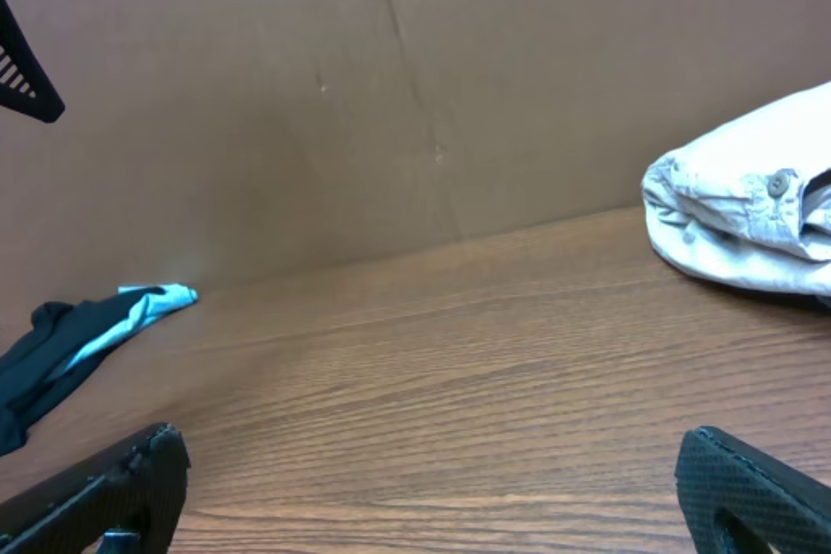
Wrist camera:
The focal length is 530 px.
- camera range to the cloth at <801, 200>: 13.0 inches
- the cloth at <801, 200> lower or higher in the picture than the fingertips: higher
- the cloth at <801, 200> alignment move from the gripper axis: 9.2 inches to the right; 1.2 inches down
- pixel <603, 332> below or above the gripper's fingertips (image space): above
